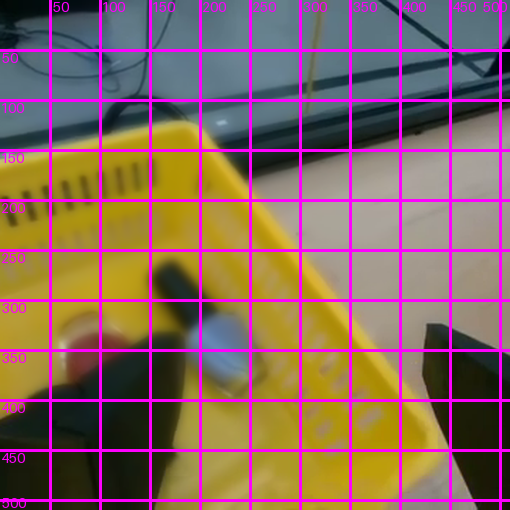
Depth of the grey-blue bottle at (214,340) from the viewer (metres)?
0.172
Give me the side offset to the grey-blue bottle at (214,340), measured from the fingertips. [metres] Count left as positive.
0.027
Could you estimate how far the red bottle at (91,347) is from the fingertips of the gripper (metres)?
0.090
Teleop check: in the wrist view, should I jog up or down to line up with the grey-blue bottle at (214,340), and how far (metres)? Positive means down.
0.032
